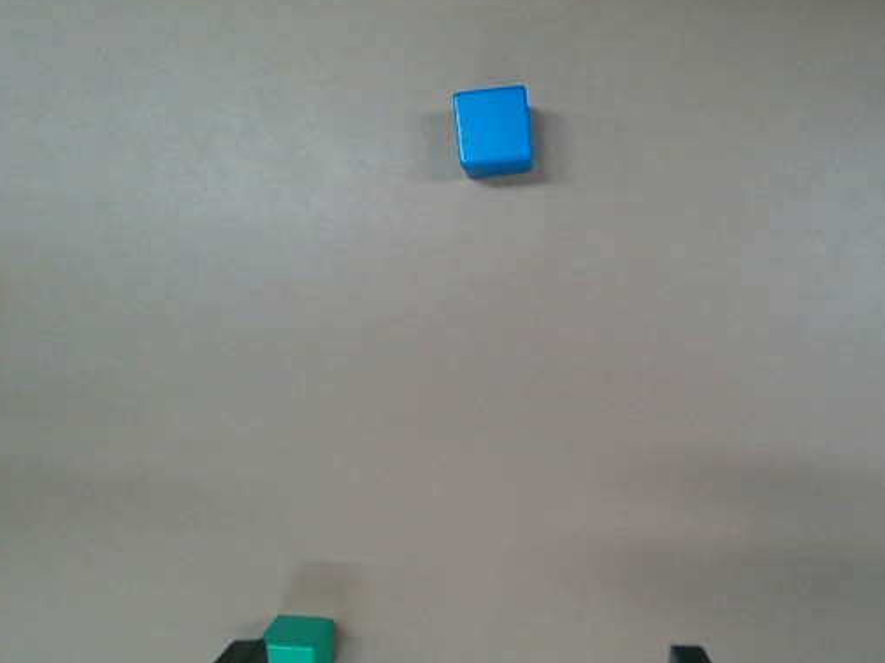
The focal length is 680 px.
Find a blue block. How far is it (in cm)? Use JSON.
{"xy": [490, 118], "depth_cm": 46.4}
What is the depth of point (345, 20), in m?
0.497
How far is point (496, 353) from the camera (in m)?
0.543
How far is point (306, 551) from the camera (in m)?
0.582
